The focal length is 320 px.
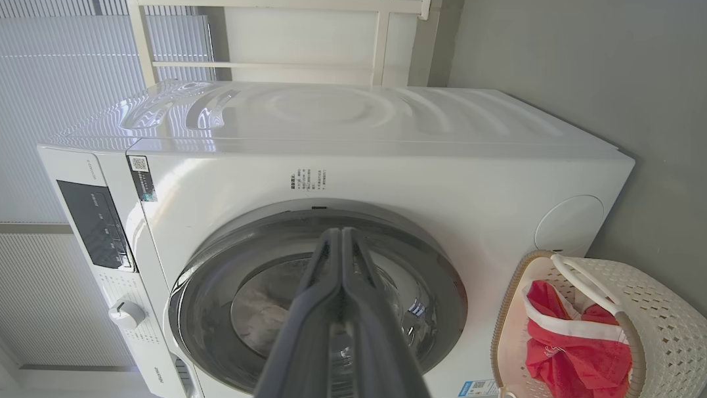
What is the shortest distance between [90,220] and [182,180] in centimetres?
16.9

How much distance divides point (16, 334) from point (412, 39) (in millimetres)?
2240

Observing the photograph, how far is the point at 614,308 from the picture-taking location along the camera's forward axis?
1.106 feet

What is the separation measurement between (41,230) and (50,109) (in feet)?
1.75

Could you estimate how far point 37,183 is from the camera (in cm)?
110.5

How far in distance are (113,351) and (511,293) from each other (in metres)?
1.90

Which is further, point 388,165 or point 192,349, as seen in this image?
point 192,349

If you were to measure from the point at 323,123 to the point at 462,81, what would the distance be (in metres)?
0.55

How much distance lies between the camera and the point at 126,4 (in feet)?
2.81

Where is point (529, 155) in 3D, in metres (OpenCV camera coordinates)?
(0.219, -0.054, 0.409)

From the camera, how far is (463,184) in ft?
1.35

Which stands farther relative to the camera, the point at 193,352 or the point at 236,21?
the point at 236,21

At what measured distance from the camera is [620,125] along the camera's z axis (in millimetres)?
456

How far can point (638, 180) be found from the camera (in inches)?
17.13

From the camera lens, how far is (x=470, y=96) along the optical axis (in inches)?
24.90

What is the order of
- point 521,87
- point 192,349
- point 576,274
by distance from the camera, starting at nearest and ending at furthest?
point 576,274 → point 192,349 → point 521,87

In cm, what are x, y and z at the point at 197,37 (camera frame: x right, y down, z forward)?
(-46.4, -48.7, 91.6)

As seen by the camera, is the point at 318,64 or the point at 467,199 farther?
the point at 318,64

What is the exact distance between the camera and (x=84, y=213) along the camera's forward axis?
415 millimetres

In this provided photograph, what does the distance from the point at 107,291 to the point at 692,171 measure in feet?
2.65

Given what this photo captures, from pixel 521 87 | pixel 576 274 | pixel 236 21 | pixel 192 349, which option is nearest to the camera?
pixel 576 274

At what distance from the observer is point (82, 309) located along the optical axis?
1404 mm

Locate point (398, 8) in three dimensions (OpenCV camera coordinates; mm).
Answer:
(133, -542, 901)
